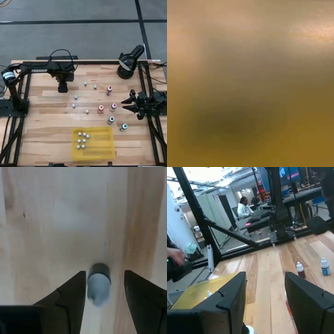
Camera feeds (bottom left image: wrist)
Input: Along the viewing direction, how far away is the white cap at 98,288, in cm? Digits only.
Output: 10.1
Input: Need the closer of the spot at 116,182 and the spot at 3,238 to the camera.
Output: spot at 116,182
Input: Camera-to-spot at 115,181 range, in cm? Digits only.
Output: 11.3
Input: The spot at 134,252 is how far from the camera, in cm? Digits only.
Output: 12.4
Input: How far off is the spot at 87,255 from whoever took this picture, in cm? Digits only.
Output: 12.9
